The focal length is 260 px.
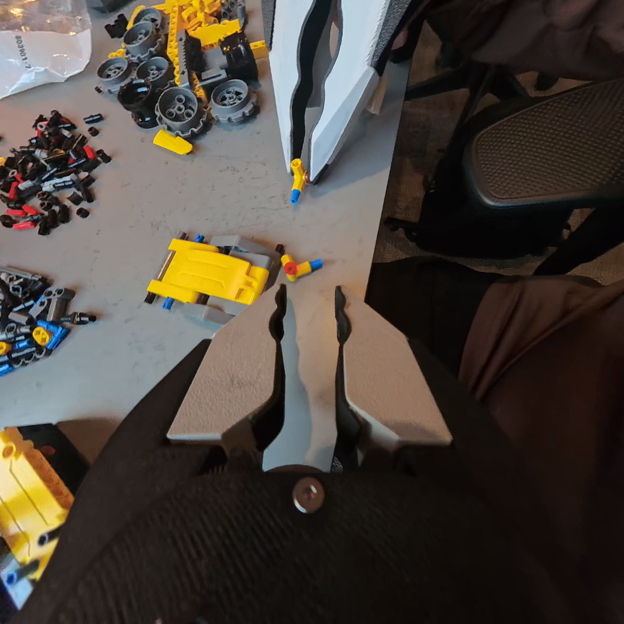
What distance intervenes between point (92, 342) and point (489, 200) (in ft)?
0.93

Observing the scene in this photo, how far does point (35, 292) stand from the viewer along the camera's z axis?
0.18m

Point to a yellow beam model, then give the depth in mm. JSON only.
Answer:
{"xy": [173, 40], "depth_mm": 235}

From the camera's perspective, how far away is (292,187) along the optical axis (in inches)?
7.51

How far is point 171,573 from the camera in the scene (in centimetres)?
4.1

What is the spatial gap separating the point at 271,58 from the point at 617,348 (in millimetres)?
251

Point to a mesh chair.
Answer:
[547,152]

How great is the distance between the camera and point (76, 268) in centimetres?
19.3

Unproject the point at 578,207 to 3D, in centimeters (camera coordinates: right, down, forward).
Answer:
(17.4, -6.9, 17.1)

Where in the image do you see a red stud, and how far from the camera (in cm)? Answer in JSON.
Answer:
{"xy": [290, 268], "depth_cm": 16.1}

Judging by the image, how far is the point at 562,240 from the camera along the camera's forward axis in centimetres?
74.0

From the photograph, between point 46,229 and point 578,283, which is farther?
point 578,283

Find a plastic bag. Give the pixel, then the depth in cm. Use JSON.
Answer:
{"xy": [40, 44], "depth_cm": 24.8}

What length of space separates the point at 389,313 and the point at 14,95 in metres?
0.44

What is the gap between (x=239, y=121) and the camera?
20.8 centimetres

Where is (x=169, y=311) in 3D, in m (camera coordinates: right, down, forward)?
(-0.094, 0.000, 0.173)

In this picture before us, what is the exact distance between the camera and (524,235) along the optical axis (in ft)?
2.28

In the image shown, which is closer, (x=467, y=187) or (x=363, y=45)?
(x=363, y=45)

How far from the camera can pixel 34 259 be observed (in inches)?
7.87

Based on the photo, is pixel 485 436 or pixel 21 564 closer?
pixel 485 436

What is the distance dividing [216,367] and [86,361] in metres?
0.15
